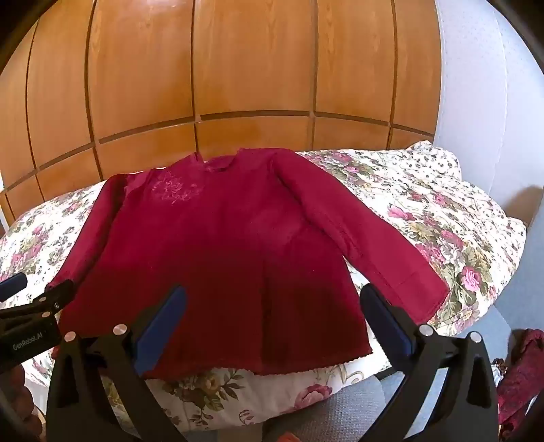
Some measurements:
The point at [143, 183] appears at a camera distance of 43.1 centimetres.
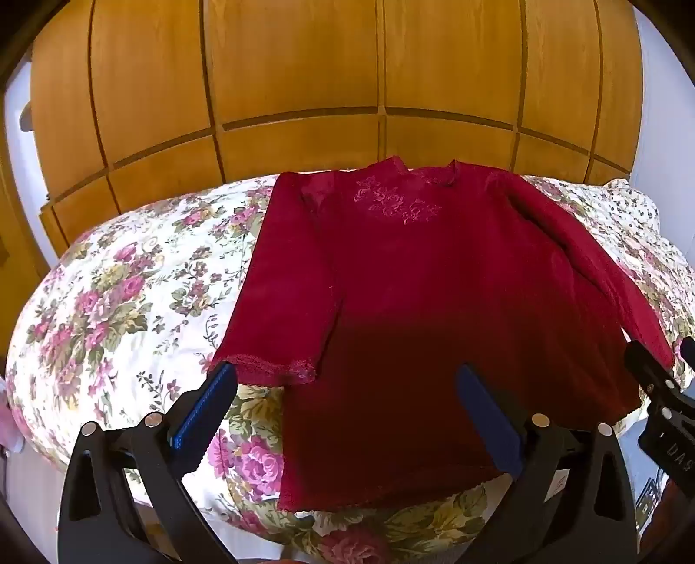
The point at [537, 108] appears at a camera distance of 48.1 centimetres.
